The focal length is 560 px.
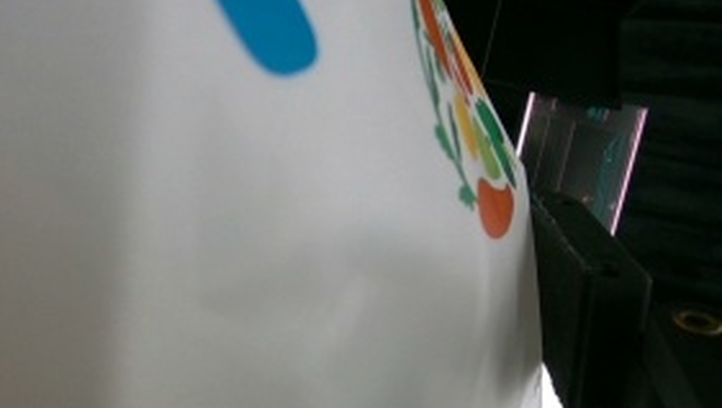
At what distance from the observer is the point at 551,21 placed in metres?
1.560

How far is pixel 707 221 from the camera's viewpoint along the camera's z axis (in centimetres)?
164.8

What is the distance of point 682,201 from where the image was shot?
165.6cm

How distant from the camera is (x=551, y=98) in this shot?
1.549 m

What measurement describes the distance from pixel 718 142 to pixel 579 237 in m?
1.864

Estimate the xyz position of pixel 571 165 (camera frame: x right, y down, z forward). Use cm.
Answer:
(60.9, -11.1, 157.3)

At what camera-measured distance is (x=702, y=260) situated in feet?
5.465

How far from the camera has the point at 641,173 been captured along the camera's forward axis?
1670mm

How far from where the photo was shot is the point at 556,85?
151.7cm

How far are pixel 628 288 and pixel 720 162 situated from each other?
1.877 metres

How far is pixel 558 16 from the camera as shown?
5.116ft

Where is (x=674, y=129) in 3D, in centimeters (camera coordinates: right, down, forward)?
(95.7, -22.8, 163.6)

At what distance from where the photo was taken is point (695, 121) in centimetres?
162.2

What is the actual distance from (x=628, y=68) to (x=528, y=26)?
35.3 centimetres

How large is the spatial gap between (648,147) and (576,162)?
28.3 cm

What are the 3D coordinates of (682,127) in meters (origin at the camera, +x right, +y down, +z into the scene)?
(0.978, -0.235, 1.630)
